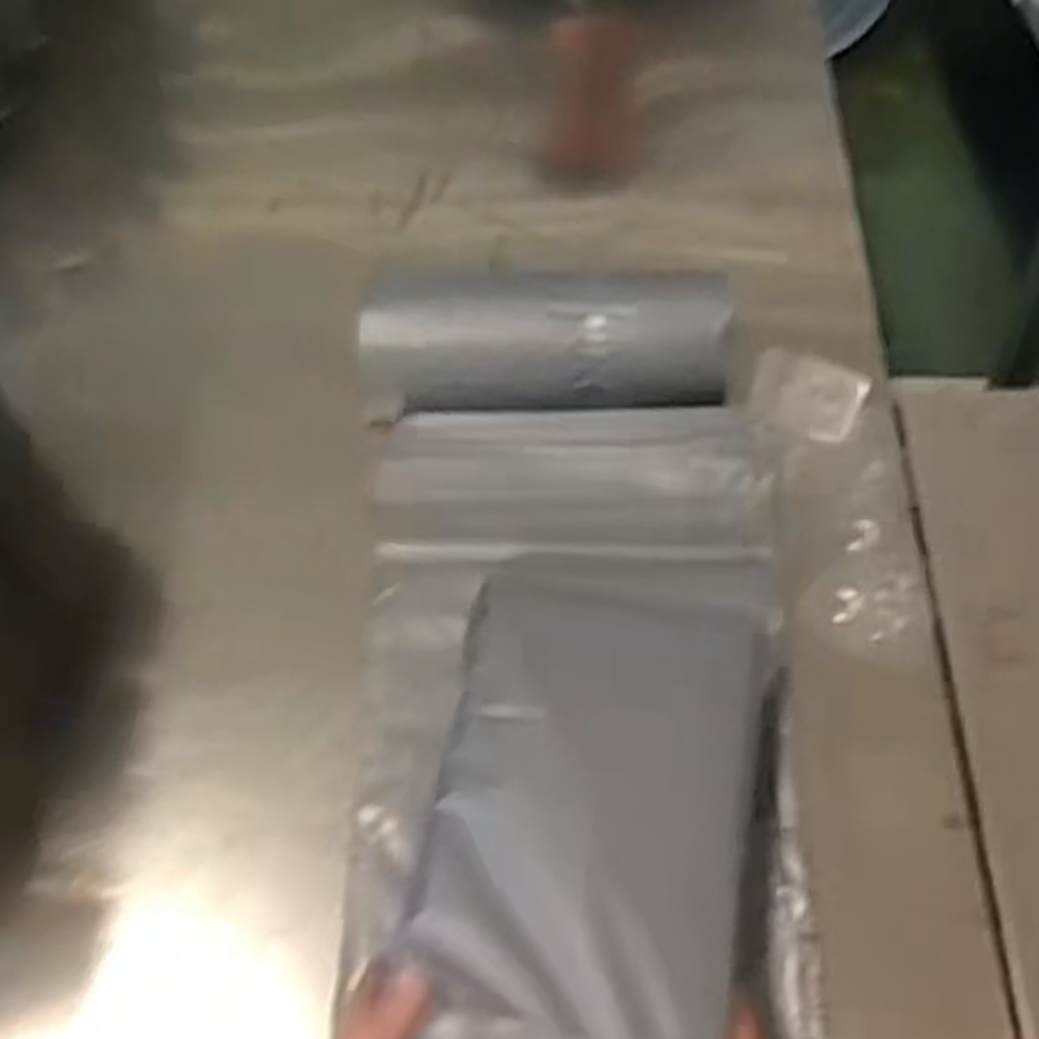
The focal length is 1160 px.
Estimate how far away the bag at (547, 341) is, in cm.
82.0
